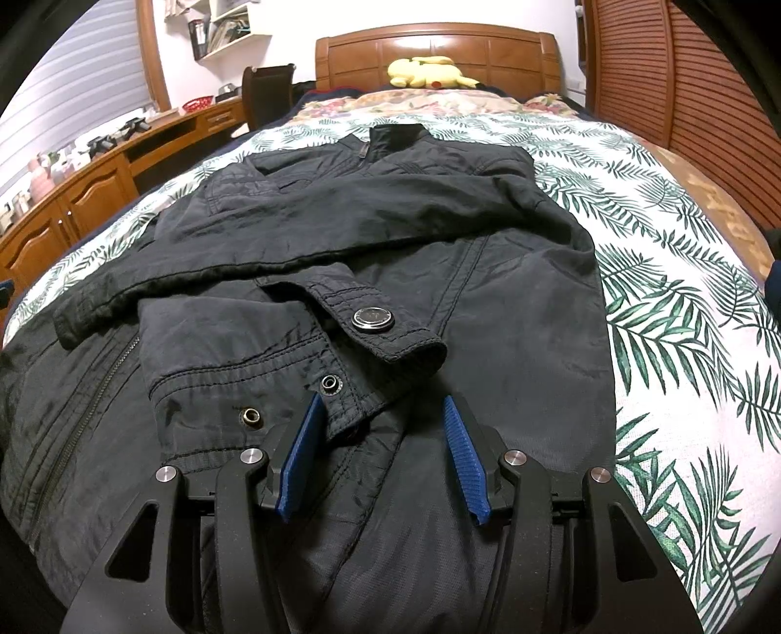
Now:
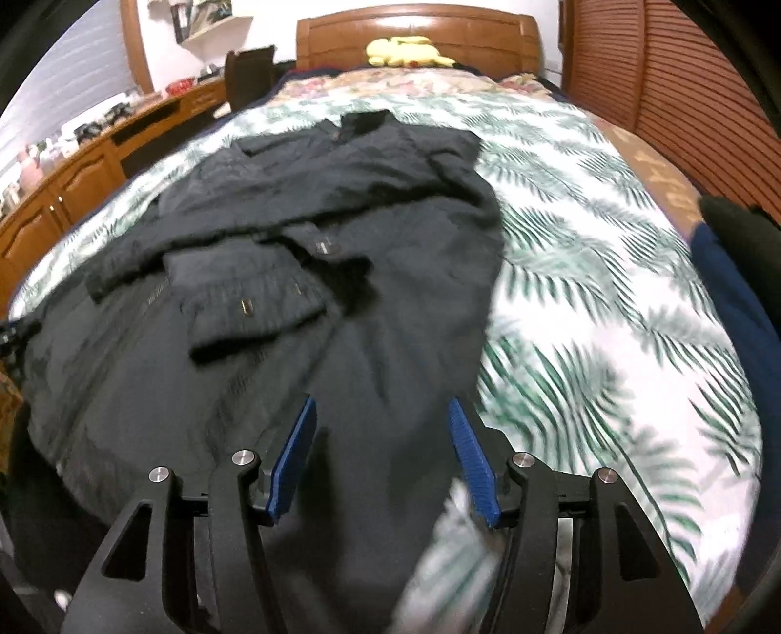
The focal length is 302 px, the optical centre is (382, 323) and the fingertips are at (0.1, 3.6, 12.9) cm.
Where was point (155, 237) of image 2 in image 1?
[134, 272]
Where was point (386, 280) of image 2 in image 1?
[466, 364]
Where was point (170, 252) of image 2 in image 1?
[147, 296]
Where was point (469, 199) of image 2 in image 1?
[551, 234]
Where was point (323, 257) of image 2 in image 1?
[365, 338]
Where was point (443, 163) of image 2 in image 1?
[510, 182]
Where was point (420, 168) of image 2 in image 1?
[482, 188]
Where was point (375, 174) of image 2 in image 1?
[425, 193]
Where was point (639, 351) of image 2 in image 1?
[745, 432]
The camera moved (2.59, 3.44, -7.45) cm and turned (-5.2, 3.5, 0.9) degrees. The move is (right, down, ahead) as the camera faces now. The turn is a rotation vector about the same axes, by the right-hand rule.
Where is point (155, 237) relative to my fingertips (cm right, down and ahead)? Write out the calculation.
Match in image 1: (134, 272)
Lens distortion: significant, but it mostly cancels in the depth
Corrected for the turn = (134, 272) rotated by (5.2, -3.5, -0.9) degrees = (95, 244)
Parallax in x = 95 − 155 = -60 px
Pixels from centre = 95 − 382 = -287 px
Depth = (focal length × move right − pixels from centre × move ahead) / parallax = (302 × 2.59 − (-287) × (-7.45)) / (-60) = (782.18 − 2138.15) / (-60) = -1355.97 / (-60) = 22.6 cm
Right of the camera ≈ -22.4 cm
Down from the camera ≈ -8.6 cm
From the fingertips = (right, down, depth) − fingertips = (-22.4, -8.6, 22.6) − (0.1, 3.6, 12.9) = (-22.5, -12.2, 9.7) cm
Would the fingertips close on that exact spot? no
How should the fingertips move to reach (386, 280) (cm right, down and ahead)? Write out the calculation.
Match in image 1: (466, 364)
Lens distortion: small
Corrected for the turn = (466, 364) rotated by (5.2, -3.5, -0.9) degrees = (446, 335)
Parallax in x = 446 − 386 = 60 px
Pixels from centre = 446 − 382 = 64 px
Depth = (focal length × move right − pixels from centre × move ahead) / parallax = (302 × 2.59 − 64 × (-7.45)) / 60 = (782.18 − (-476.8)) / 60 = 1258.98 / 60 = 21.0 cm
Right of the camera = (x − centre x) × depth / focal length = (386 − 382) × 21.0 / 302 = 0.3 cm
Down from the camera = (y − centre y) × depth / focal length = (280 − 323) × 21.0 / 302 = -3.0 cm
From the fingertips = (right, down, depth) − fingertips = (0.3, -3.0, 21.0) − (0.1, 3.6, 12.9) = (0.2, -6.6, 8.1) cm
Would the fingertips close on that exact spot? no
